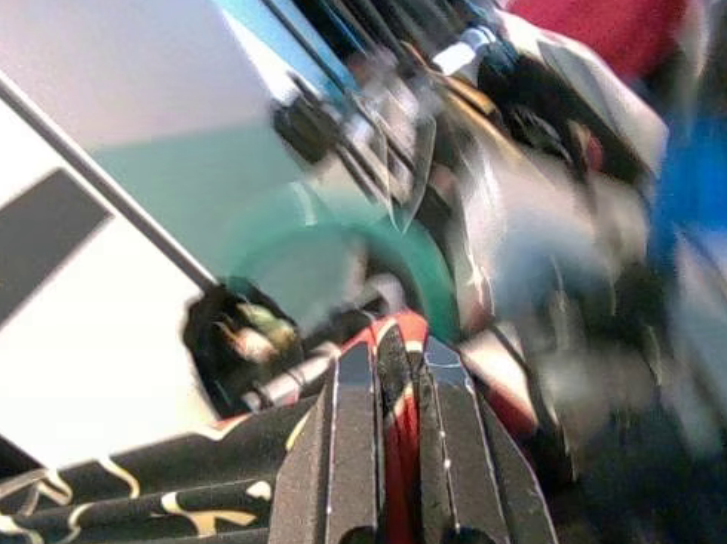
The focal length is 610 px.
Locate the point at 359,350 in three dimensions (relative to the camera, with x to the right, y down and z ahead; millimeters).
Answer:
(-1, 13, 101)

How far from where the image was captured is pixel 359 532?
0.068 metres

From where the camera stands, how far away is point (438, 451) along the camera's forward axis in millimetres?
79

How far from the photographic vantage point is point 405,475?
0.080 m

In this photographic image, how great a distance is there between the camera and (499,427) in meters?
0.084

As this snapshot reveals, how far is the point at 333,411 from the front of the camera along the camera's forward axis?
8.5 centimetres

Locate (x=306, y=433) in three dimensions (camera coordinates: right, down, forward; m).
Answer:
(-0.008, 0.023, 0.083)

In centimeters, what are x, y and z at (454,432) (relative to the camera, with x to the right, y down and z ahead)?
(1.2, 2.2, 8.1)

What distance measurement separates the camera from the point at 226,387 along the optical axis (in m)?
1.377

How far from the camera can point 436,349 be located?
10.0 centimetres

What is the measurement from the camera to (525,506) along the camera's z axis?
7.3 centimetres

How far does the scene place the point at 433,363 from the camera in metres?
0.095

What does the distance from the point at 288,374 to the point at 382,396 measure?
86.4cm
